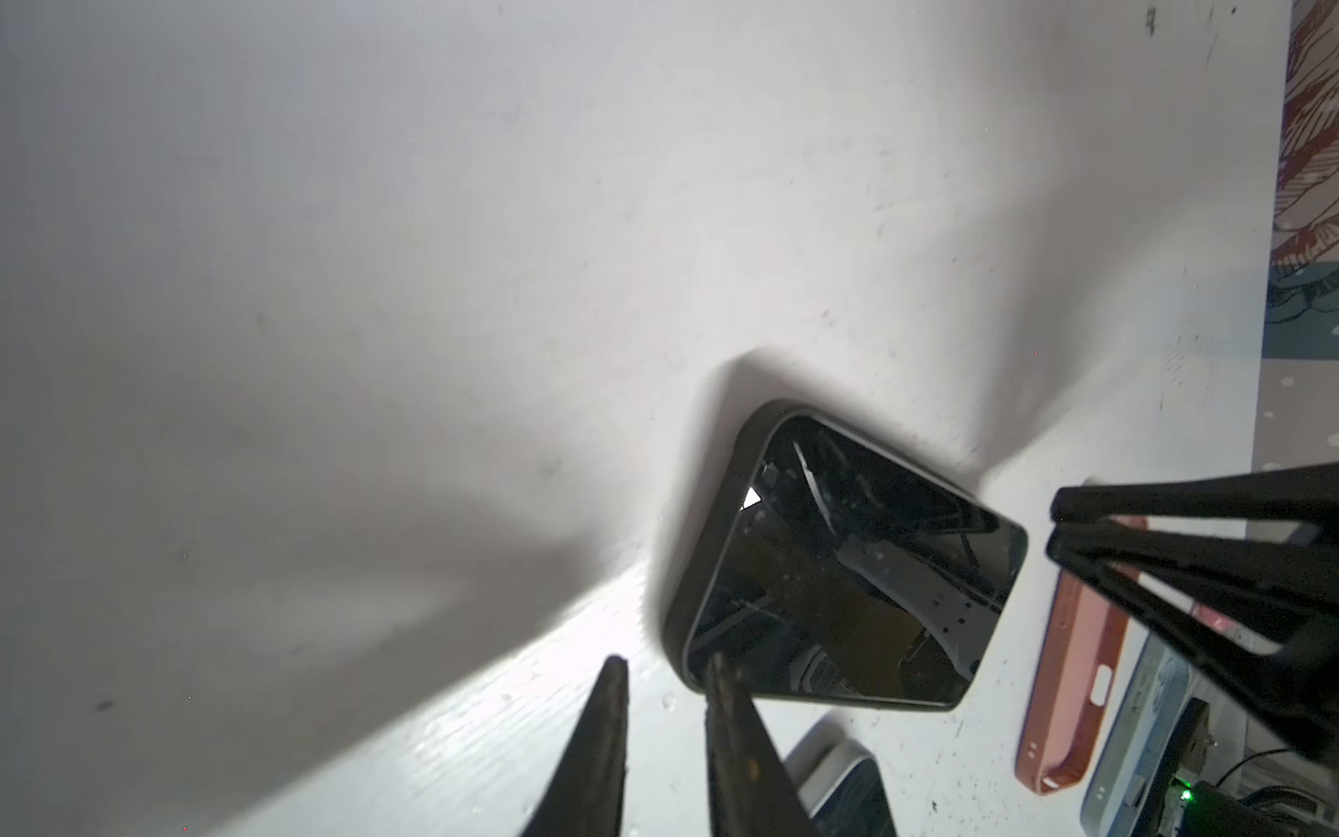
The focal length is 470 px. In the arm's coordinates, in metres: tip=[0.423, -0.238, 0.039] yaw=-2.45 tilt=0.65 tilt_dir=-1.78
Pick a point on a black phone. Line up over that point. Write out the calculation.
Black phone: at (853, 570)
Going straight down, the gripper lands at: (614, 627)
Offset right in the picture ≈ 0.074 m
Offset up in the picture ≈ 0.001 m
Picture right, in the arm's axes = (cos(yaw), sin(yaw)) = (cos(-2.45), sin(-2.45)) = (-0.770, -0.638)
Picture up, in the arm's axes = (-sin(yaw), cos(yaw)) = (0.638, -0.770)
Move = offset right × picture right + offset up × picture up = 0.074 × (-0.770, -0.638) + 0.001 × (0.638, -0.770) = (-0.056, -0.048) m
Goal = tip + move = (0.423, -0.238) + (-0.056, -0.048) = (0.367, -0.286) m
Length of the move = √((-0.056)² + (-0.048)²) = 0.074 m
Already lined up (within 0.02 m)? 0.074 ≥ 0.02, so no
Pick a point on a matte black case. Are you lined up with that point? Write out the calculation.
Matte black case: at (755, 434)
Going straight down, the gripper lands at: (614, 627)
Offset right in the picture ≈ 0.034 m
Offset up in the picture ≈ 0.043 m
Picture right, in the arm's axes = (cos(yaw), sin(yaw)) = (cos(-2.45), sin(-2.45)) = (-0.770, -0.638)
Picture up, in the arm's axes = (-sin(yaw), cos(yaw)) = (0.638, -0.770)
Move = offset right × picture right + offset up × picture up = 0.034 × (-0.770, -0.638) + 0.043 × (0.638, -0.770) = (0.001, -0.055) m
Goal = tip + move = (0.423, -0.238) + (0.001, -0.055) = (0.424, -0.293) m
Length of the move = √(0.001² + (-0.055)²) = 0.055 m
Lined up (within 0.02 m)? 0.055 ≥ 0.02, so no
